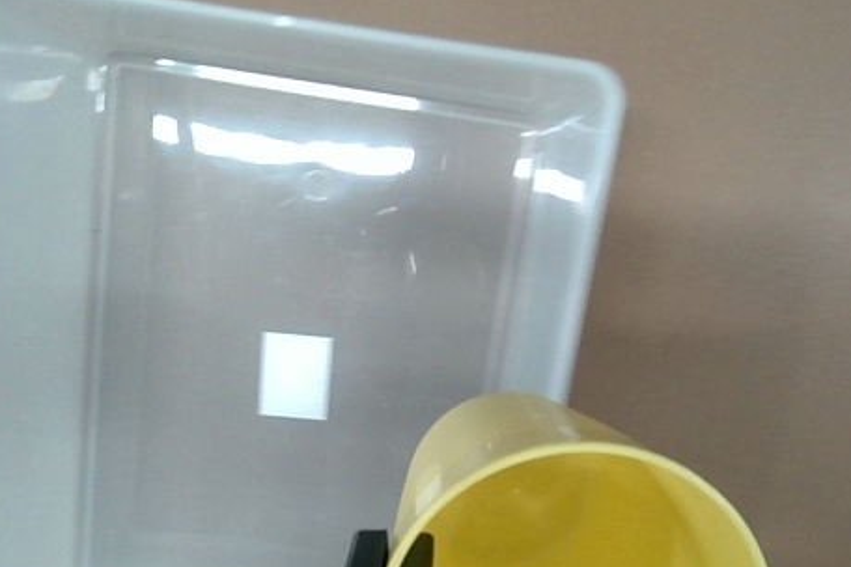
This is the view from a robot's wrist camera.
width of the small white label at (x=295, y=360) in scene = 3.7 cm.
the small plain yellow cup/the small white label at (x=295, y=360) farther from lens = The small white label.
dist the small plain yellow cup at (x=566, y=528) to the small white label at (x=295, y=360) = 20.8 cm.
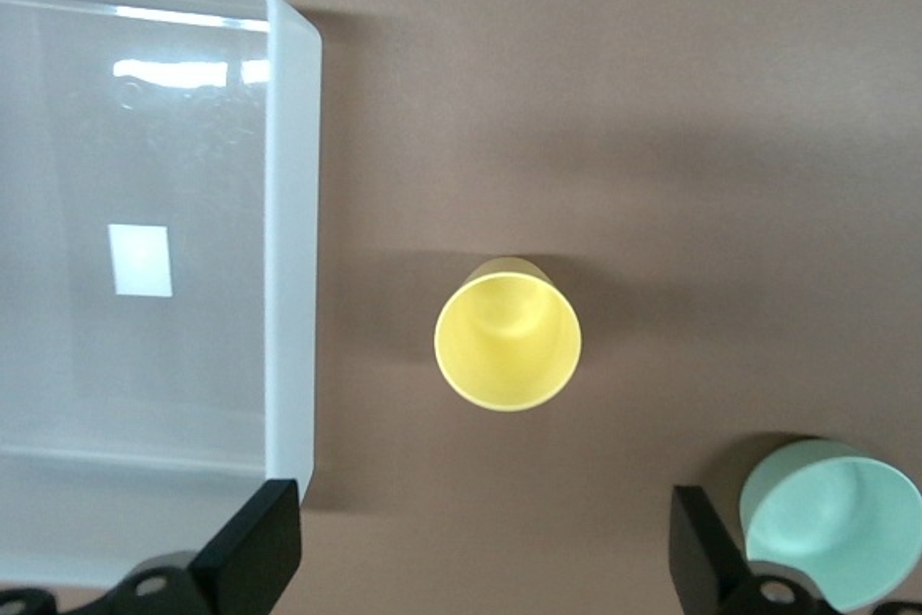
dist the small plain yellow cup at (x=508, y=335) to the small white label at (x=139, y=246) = 24.1 cm.
